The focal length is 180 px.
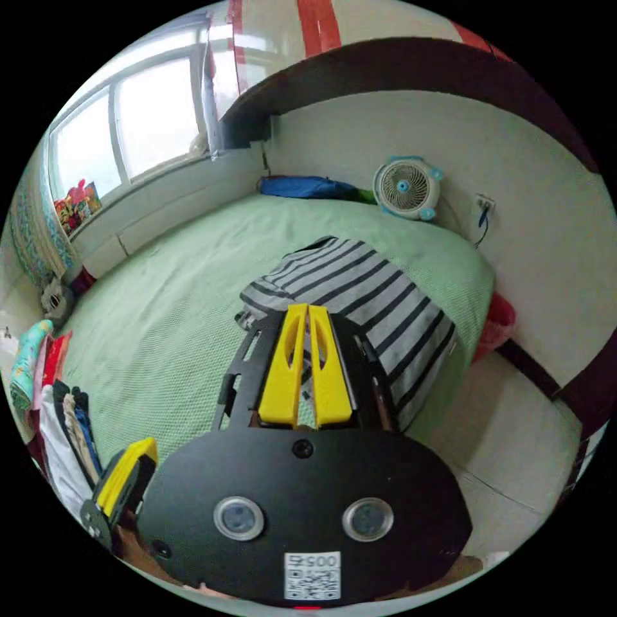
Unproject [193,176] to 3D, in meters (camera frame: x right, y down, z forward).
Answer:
(-0.845, -0.971, 0.894)

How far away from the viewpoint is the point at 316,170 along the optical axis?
3.131 ft

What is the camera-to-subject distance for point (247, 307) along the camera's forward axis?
0.311m

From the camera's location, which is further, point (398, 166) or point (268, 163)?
point (268, 163)

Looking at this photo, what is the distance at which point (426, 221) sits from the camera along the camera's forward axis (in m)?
0.589

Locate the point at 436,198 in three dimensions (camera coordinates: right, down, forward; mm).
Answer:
(481, -436, 508)

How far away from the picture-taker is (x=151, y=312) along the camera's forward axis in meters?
0.395

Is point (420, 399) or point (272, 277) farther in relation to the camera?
point (272, 277)

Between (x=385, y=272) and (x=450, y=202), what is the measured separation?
25.51 inches

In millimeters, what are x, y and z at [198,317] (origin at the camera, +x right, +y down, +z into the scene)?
(-254, 10, 359)

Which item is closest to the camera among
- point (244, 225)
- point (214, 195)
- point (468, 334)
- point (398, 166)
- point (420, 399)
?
point (420, 399)

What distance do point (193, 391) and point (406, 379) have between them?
13.00 inches

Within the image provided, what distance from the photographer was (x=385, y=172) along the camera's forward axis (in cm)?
58.2

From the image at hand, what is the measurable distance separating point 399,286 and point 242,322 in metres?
0.283

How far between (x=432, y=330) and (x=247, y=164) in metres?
1.646

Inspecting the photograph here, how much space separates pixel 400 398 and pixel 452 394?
0.501 ft

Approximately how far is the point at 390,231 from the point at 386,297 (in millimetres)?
382

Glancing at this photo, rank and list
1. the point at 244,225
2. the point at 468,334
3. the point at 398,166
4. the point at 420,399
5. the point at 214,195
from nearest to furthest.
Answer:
1. the point at 420,399
2. the point at 468,334
3. the point at 398,166
4. the point at 244,225
5. the point at 214,195

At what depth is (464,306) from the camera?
0.319 meters

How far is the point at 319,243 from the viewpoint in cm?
40.9

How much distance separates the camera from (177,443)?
19.3 centimetres

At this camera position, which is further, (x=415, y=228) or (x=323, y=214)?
(x=323, y=214)

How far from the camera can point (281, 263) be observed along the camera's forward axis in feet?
1.173
